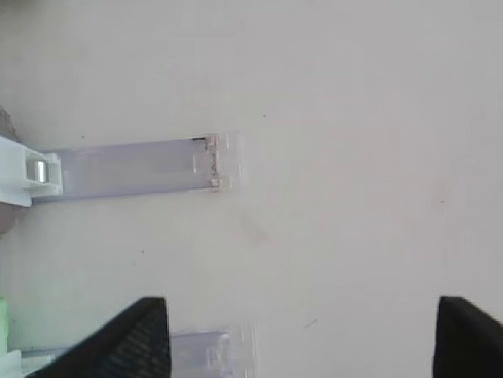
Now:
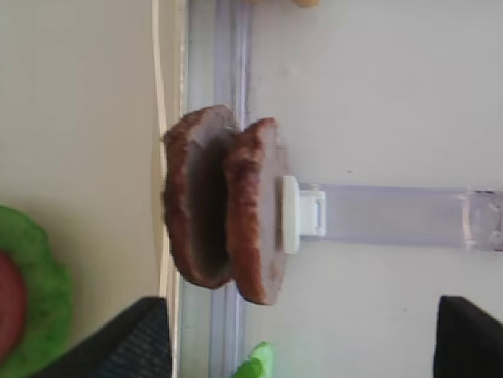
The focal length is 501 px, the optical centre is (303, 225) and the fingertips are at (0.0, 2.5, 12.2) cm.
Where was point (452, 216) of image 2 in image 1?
[174, 164]
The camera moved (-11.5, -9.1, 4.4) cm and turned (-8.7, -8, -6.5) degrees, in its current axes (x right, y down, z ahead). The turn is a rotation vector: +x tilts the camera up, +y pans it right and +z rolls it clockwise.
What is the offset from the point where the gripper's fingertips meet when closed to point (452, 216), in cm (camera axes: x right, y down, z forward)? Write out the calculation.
In image 1: (174, 164)
Lens distortion: small
Corrected for the turn = (174, 164) rotated by (8.7, 8, 6.5) degrees = (256, 77)
Parallax in x = 256 − 452 = -196 px
Pixels from centre = 256 − 303 = -47 px
Depth = (focal length × move right − pixels from centre × move ahead) ÷ parallax = (501 × (-11.5) − (-47) × 4.4) ÷ (-196) = (-5761.5 − (-206.8)) ÷ (-196) = -5554.7 ÷ (-196) = 28.3 cm
Right of the camera = (x − centre x) × depth ÷ focal length = (452 − 303) × 28.3 ÷ 501 = 8.4 cm
Down from the camera = (y − centre y) × depth ÷ focal length = (216 − 225) × 28.3 ÷ 501 = -0.5 cm
Offset = (right, down, depth) − fingertips = (8.4, -0.5, 28.3) − (0.0, 2.5, 12.2) = (8.4, -3.0, 16.1) cm
Between the fingers? no
